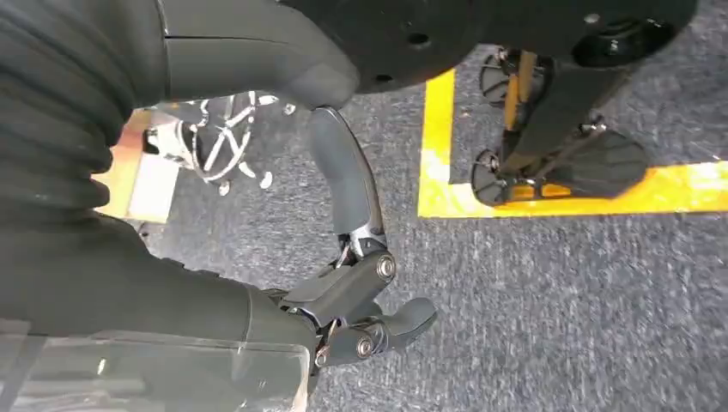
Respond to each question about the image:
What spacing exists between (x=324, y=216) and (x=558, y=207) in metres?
0.488

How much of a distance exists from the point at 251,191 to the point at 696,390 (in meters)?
0.953

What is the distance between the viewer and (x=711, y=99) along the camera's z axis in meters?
0.468

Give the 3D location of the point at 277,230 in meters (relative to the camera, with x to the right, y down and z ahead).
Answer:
(-0.221, 0.055, 0.942)

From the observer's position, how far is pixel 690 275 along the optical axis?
45.9 cm

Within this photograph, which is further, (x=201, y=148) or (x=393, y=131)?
(x=201, y=148)

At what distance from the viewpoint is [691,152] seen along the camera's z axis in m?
0.473

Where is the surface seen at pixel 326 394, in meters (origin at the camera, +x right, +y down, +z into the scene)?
(-0.079, 0.383, 0.762)

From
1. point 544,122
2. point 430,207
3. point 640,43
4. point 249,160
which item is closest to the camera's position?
point 640,43

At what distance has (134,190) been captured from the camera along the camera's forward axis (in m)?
1.155

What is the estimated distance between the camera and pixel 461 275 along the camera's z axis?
2.077 ft

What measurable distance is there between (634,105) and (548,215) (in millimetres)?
192

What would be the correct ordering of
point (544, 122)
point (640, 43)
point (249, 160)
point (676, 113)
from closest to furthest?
point (640, 43) → point (544, 122) → point (676, 113) → point (249, 160)

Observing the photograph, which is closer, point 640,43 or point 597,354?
point 640,43

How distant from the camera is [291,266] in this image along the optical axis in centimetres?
90.0

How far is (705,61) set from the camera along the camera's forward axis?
1.564ft

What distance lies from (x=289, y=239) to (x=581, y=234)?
2.060 feet

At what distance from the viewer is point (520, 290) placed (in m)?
0.572

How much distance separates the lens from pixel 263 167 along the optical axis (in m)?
1.004

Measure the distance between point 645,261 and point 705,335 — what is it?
10.1cm

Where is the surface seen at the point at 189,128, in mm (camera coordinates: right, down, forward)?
(-521, -239, 1096)

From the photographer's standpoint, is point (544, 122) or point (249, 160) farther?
point (249, 160)

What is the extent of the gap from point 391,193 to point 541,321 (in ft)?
1.140
